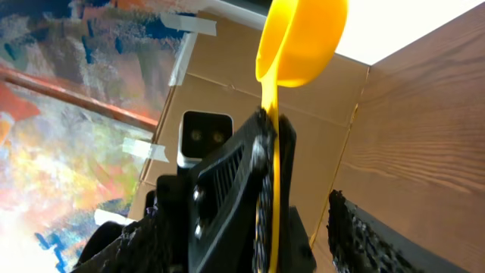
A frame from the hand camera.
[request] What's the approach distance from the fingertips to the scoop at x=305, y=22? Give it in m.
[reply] Around 0.033 meters forward.
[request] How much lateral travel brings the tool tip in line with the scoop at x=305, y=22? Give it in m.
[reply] Estimate: 0.025 meters right.
